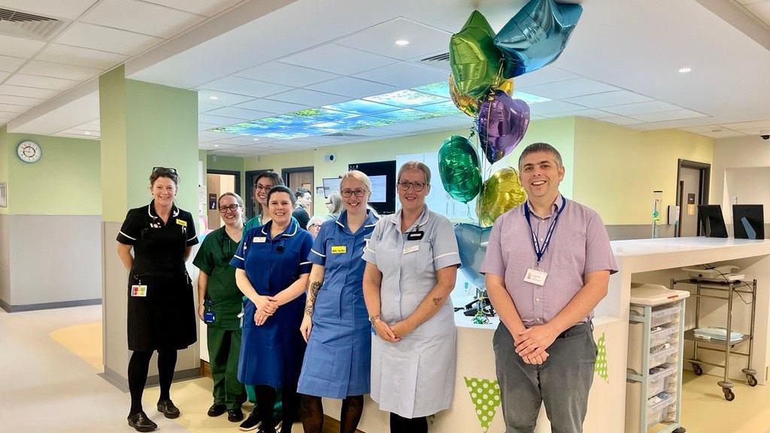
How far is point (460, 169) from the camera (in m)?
2.84
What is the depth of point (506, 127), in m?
2.71
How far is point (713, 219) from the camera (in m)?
5.26
